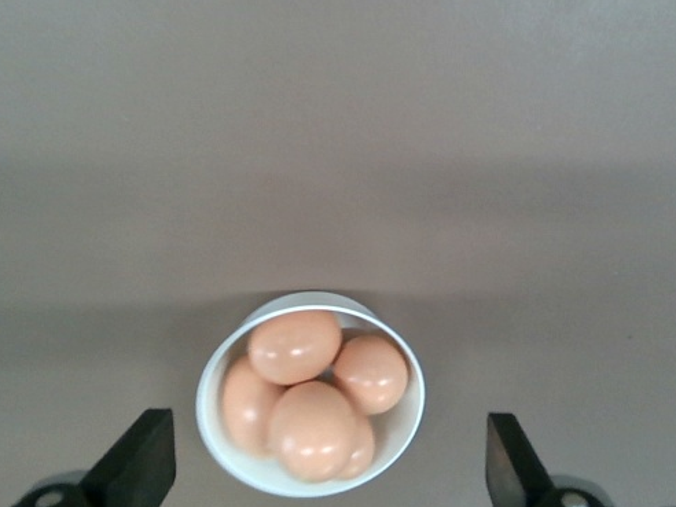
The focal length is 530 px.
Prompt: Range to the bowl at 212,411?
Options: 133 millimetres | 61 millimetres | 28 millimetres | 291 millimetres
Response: 291 millimetres

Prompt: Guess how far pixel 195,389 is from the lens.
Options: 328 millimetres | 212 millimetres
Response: 328 millimetres

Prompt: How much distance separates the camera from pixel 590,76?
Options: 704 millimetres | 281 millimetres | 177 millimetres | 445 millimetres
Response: 281 millimetres

